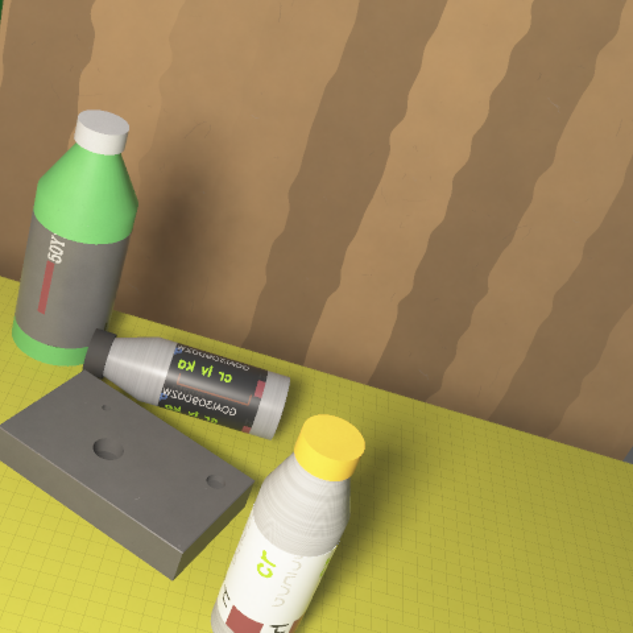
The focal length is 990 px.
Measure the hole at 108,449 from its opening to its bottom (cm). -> 1.0 cm
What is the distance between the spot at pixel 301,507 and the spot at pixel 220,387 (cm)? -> 18.0 cm
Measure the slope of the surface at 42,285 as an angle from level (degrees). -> 90 deg
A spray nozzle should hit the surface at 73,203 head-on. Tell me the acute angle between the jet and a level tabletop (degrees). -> 29 deg
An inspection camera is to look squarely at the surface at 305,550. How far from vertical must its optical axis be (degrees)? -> 90 deg
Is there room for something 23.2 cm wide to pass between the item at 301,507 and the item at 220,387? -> No
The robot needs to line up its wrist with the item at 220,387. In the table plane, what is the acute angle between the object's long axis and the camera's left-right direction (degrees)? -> 5 deg
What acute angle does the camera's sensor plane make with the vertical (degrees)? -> 33 deg
